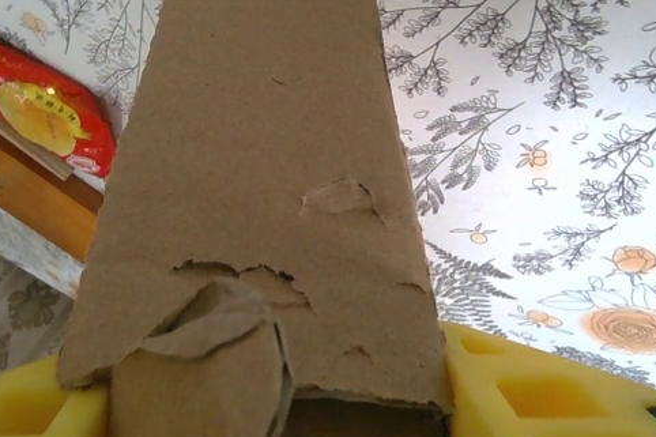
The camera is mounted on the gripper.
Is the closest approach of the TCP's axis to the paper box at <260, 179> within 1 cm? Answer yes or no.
No.
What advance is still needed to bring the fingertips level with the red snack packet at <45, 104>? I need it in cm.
24.3 cm.
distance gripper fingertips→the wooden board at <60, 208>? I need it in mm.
378 mm.
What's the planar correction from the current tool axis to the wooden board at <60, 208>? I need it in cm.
Left by 17.4 cm, down by 15.2 cm.
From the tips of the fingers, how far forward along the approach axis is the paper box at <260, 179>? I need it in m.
0.008 m.
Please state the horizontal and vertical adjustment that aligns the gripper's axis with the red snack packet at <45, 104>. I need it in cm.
Left by 14.4 cm, down by 4.2 cm.
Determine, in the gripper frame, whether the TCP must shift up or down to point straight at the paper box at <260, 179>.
Up.
